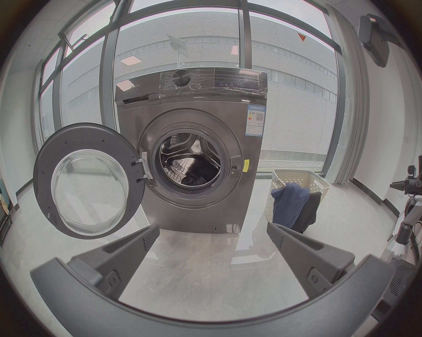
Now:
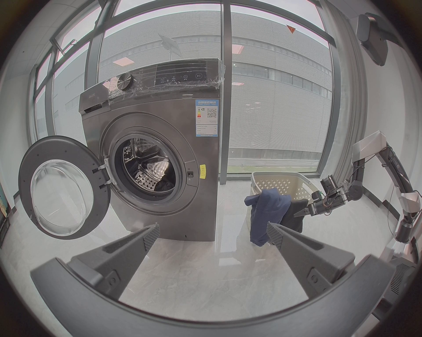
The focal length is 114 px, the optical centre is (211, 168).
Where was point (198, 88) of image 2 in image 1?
[251, 95]
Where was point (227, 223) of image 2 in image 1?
[248, 216]
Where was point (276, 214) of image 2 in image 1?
[298, 203]
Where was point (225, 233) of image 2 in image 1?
[248, 226]
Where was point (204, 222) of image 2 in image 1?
[236, 213]
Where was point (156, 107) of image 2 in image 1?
[212, 106]
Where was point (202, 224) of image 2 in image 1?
[233, 215]
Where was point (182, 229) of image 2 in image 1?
[213, 222]
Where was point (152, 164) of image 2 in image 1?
[178, 160]
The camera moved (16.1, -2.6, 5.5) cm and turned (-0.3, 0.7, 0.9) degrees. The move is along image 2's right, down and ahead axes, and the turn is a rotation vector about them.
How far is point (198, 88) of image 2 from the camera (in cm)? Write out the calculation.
Same point in image 1: (251, 95)
Lens distortion: too large to triangulate
Depth by eye ≈ 27.3 cm
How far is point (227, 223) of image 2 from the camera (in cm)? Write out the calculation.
Same point in image 1: (248, 216)
Lens distortion: too large to triangulate
Depth by eye ≈ 73.3 cm
